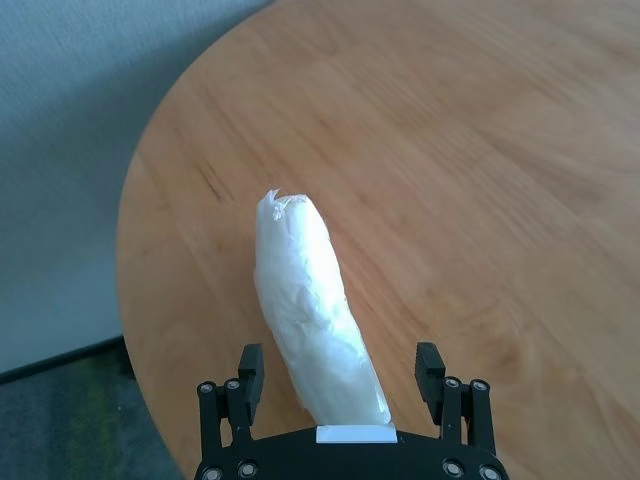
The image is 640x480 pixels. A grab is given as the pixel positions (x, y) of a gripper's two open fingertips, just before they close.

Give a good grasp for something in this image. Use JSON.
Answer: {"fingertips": [[242, 318], [362, 281]]}

